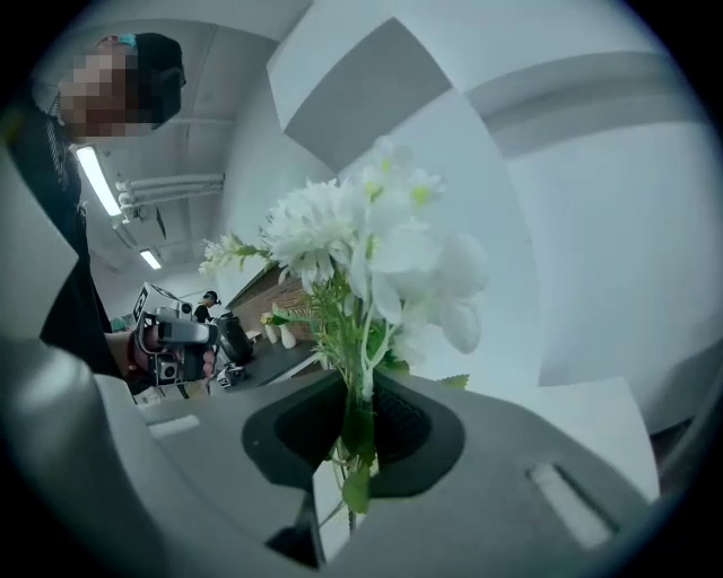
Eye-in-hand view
1. Which would the camera see as farther away: the spot at (264, 148) or the spot at (502, 234)?
the spot at (264, 148)
2. Work out how far the spot at (231, 163) is from the spot at (276, 202). (Unit: cm) A rough figure will do.
127 cm
3. Compare the depth of the spot at (487, 366) and the spot at (231, 163); which is closer to the camera?
the spot at (487, 366)
4. At what distance from the camera does the spot at (270, 353) appear in cm? A rough figure will do.
128 cm
5. How far is the spot at (502, 234) away from the spot at (207, 356) in cm? A rough figure will do.
55 cm
6. i need the depth for the spot at (207, 356)
(Unit: cm) A rough figure will do.
18 cm
